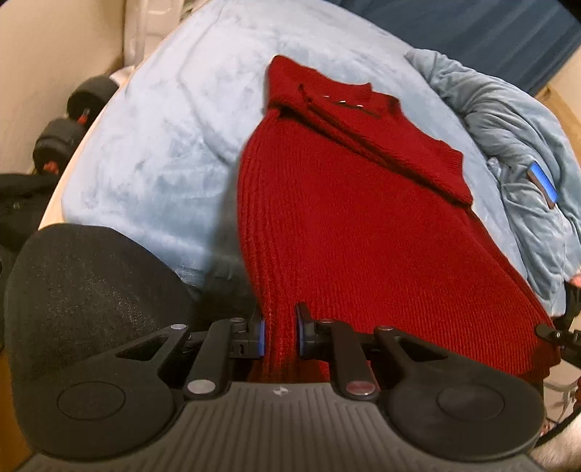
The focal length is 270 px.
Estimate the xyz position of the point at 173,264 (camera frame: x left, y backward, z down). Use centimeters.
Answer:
(10.4, -24.5, 2.0)

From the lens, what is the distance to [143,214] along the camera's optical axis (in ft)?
0.798

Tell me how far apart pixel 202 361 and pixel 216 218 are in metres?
0.213

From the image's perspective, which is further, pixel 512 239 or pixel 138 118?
pixel 512 239

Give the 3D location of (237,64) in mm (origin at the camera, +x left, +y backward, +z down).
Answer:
(84, -417, -331)

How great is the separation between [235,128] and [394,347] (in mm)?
339

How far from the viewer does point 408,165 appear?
36.9cm

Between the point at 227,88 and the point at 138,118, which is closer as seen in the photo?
the point at 138,118

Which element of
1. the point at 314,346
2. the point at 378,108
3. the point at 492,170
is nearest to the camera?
the point at 314,346

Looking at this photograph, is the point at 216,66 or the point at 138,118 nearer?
the point at 138,118

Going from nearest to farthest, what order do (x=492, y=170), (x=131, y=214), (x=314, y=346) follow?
(x=314, y=346) < (x=131, y=214) < (x=492, y=170)

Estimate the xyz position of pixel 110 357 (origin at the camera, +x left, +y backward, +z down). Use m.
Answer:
(0.052, -0.064, 0.034)

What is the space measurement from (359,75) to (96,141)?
2.100ft

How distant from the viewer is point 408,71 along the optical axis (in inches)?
33.11

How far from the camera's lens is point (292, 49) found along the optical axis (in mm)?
537

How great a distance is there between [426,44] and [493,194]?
1.111 meters

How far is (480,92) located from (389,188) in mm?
846

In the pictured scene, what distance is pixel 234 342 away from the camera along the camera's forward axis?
96mm

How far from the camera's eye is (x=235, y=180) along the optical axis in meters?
0.299

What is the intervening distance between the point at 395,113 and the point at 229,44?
38.1 cm

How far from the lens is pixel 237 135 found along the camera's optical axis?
0.334 metres

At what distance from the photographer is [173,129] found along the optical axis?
0.304 m

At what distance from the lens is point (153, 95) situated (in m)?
0.320
